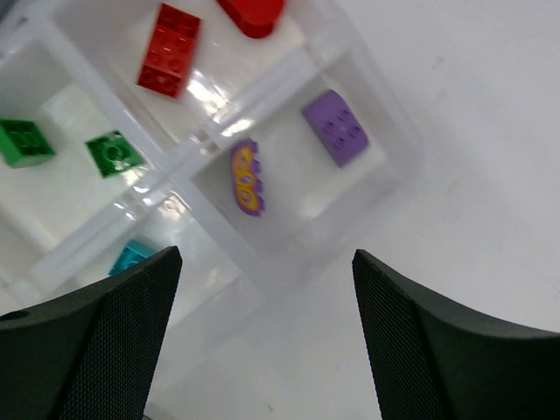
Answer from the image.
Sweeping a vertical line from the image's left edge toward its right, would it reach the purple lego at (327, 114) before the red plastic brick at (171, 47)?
no

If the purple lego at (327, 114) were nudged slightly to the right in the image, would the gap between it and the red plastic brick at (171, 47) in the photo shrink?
no

